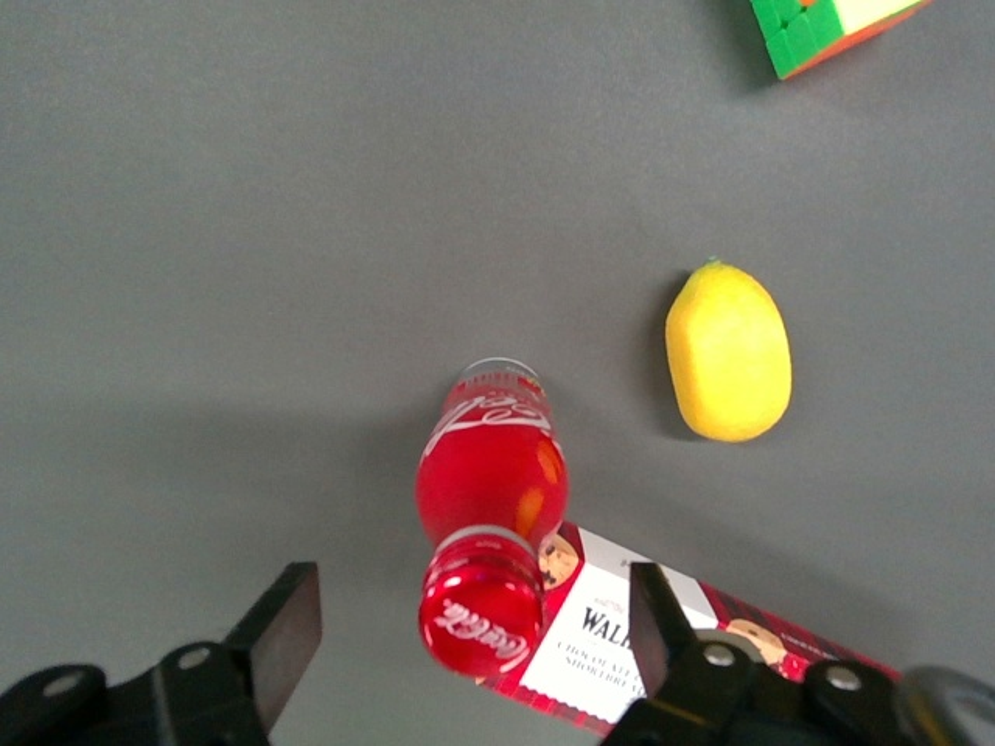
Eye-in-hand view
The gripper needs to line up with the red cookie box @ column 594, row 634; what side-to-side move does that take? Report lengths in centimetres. About 5.3 centimetres right.
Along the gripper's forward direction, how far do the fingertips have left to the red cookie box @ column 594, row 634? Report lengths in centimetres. 12.8 centimetres in the pointing direction.
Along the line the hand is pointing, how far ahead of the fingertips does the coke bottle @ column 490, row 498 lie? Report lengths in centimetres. Something like 2.0 centimetres.
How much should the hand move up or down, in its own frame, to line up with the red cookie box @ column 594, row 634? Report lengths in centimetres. Move 9.2 centimetres down.
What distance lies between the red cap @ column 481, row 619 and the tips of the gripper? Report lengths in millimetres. That's about 22 millimetres.
